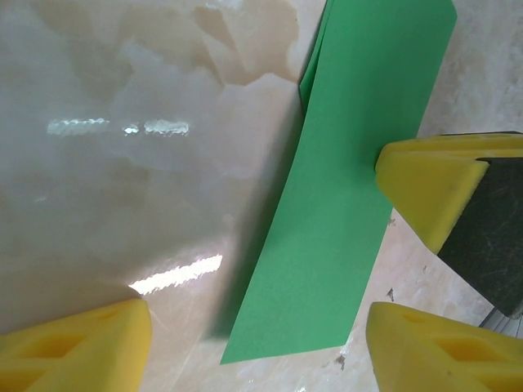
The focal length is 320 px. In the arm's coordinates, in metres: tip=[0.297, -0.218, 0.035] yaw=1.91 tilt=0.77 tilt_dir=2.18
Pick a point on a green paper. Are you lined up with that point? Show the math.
Green paper: pixel (339, 212)
Spot straight below the gripper: (214, 286)
Error right in the image ~ 0.064 m
Error up in the image ~ 0.013 m
Image right, in the arm's axes = (cos(yaw), sin(yaw)) = (cos(1.91), sin(1.91)) = (-0.333, 0.943)
Image up, in the arm's axes = (-sin(yaw), cos(yaw)) = (-0.943, -0.333)
Move = error right * image right + error up * image up = 0.064 * (-0.333, 0.943) + 0.013 * (-0.943, -0.333) = (-0.034, 0.056) m
New position = tip + move = (0.297, -0.218) + (-0.034, 0.056) = (0.263, -0.162) m
Distance to move = sqrt((-0.034)**2 + 0.056**2) = 0.066 m
Lined up (within 0.02 m)? 0.066 >= 0.02, so no
